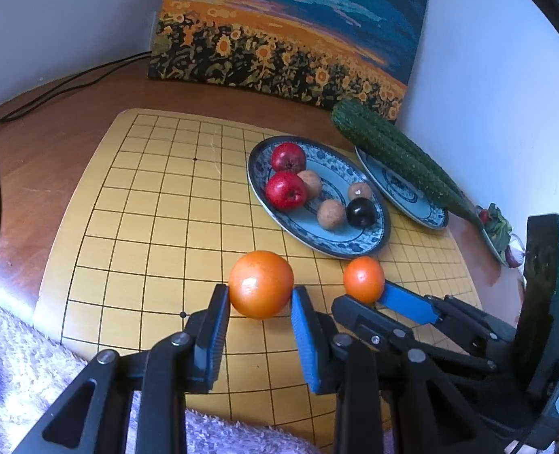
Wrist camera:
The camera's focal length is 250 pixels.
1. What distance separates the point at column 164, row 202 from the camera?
16 cm or so.
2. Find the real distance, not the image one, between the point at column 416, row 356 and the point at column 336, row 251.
Roughly 12 cm in a straight line.
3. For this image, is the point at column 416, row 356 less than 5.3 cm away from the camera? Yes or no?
no
